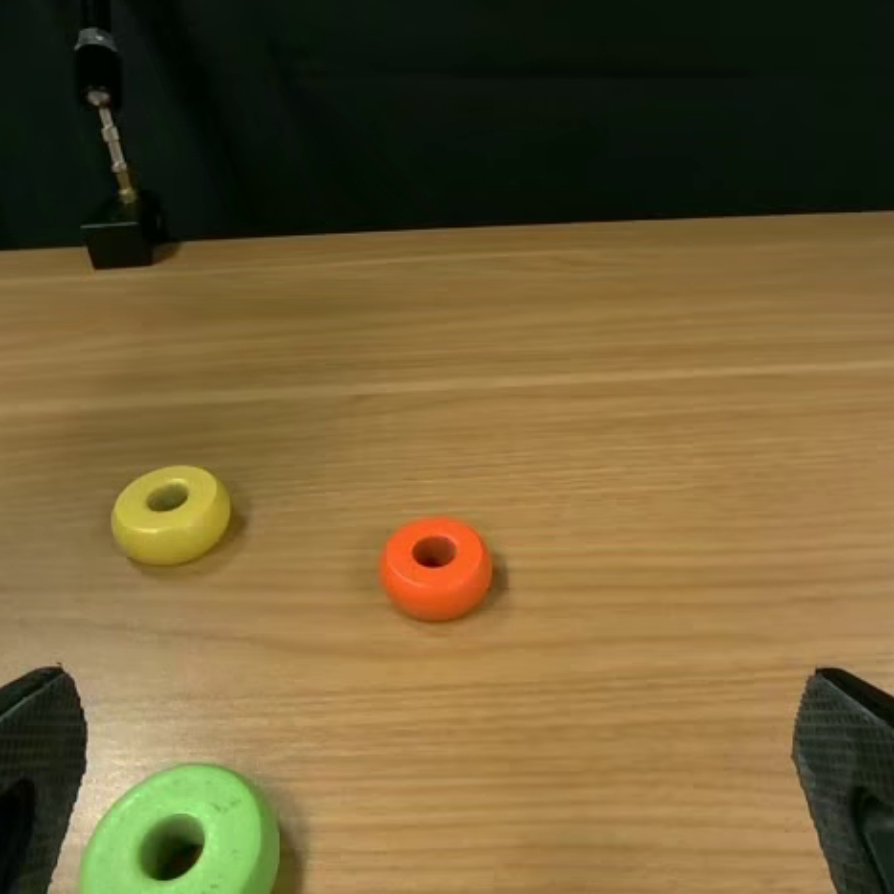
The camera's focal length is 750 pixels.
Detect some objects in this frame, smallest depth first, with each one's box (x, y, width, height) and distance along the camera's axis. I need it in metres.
- green ring: [80, 764, 199, 130], 0.208 m
- orange ring: [381, 517, 111, 103], 0.280 m
- yellow ring: [111, 465, 121, 100], 0.309 m

